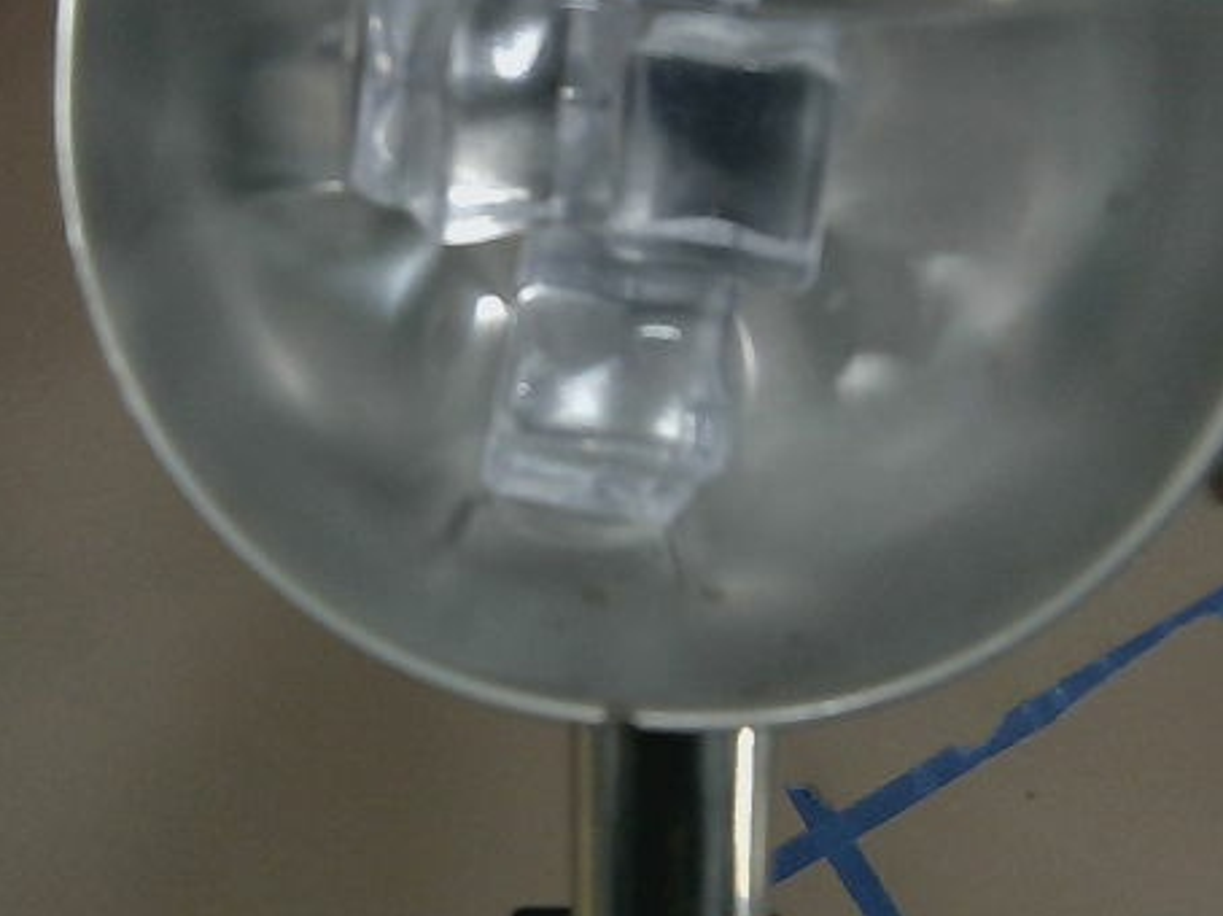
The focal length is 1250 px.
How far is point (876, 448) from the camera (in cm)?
9.8
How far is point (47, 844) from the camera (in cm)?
36.1
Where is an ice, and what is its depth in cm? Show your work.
Pixel: (612, 408)
Endpoints: (594, 516), (643, 264)
Size in pixels = √((643 - 594)² + (516 - 264)²) = 257 px
Physical size ≈ 1.9 cm
Depth = focal length · physical size / size in pixels = 1250 · 1.9 / 257 = 9.2 cm
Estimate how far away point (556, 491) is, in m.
0.093
